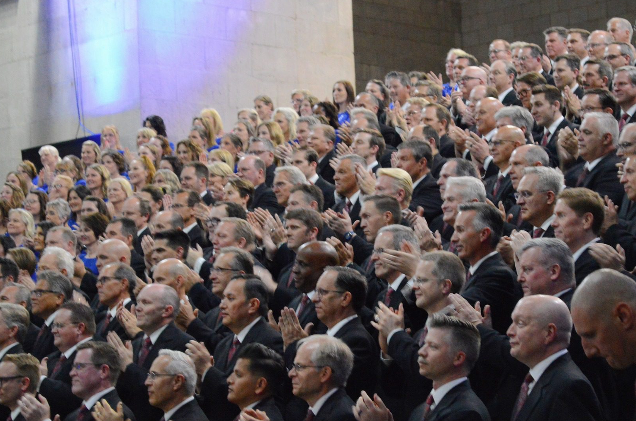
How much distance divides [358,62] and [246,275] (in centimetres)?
2368

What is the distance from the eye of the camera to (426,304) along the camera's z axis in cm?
834

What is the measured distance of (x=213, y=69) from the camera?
24.3 m

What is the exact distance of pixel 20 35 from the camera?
2599cm

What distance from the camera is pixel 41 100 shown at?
25.4 meters

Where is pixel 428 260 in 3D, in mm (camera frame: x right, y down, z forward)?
(455, 207, 8478)

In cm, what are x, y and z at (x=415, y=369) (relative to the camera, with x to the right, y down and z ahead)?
(38, 62, 801)

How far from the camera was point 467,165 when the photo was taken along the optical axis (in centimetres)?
1131

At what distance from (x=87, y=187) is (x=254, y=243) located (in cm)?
601

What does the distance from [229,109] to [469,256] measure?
619 inches

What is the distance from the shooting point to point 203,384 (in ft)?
30.5

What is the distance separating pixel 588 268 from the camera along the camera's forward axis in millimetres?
8220

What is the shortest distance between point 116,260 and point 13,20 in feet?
46.1

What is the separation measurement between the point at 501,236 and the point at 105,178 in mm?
8325

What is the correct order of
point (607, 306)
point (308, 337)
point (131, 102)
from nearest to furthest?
point (607, 306)
point (308, 337)
point (131, 102)

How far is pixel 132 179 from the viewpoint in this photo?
17.0 meters

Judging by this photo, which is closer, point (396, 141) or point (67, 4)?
point (396, 141)

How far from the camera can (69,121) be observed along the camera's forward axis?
2459cm

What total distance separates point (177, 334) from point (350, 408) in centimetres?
228

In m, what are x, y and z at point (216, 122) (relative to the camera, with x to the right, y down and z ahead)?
(-0.95, -0.83, 19.50)

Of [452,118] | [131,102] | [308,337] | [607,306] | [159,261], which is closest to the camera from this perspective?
[607,306]

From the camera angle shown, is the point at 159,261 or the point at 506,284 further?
the point at 159,261

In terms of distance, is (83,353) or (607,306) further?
(83,353)
